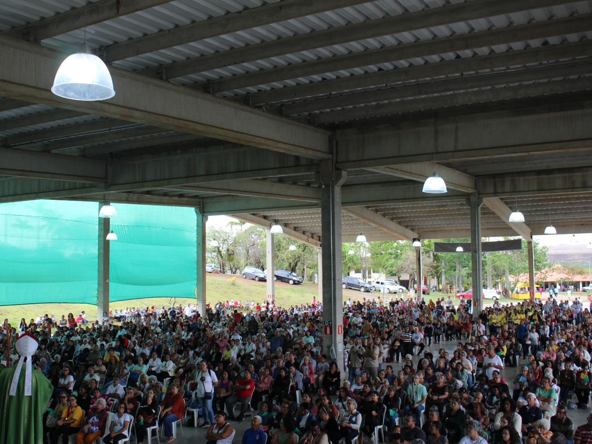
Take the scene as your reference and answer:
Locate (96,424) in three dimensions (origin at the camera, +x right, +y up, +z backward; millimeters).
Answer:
(-3147, -3183, -9020)

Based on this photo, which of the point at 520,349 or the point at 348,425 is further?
the point at 520,349

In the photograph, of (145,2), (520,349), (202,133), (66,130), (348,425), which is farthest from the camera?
(520,349)

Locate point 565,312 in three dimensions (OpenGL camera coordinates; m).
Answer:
(10.93, -3.67, -23.69)

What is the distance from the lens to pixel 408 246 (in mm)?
61619

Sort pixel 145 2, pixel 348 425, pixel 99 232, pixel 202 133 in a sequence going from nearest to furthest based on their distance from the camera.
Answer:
pixel 145 2 → pixel 348 425 → pixel 202 133 → pixel 99 232

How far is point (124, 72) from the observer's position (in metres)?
9.05

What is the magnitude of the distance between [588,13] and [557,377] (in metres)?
7.92

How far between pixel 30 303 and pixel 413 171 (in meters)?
18.5

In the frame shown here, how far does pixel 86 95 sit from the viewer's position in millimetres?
5287

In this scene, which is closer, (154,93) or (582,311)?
(154,93)

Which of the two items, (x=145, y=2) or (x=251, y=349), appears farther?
(x=251, y=349)

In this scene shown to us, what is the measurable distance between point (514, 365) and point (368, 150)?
26.6 feet

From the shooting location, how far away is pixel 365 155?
1444 cm

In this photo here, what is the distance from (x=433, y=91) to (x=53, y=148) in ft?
35.5

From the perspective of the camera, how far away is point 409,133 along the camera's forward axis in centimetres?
1363

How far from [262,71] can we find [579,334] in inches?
454

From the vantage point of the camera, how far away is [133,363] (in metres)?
13.4

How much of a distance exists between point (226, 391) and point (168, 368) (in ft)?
7.17

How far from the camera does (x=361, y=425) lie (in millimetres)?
9521

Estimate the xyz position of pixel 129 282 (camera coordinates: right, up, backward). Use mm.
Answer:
(-8367, -3023, -28821)

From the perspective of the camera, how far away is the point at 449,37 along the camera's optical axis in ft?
29.3

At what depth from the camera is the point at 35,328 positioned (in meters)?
21.1
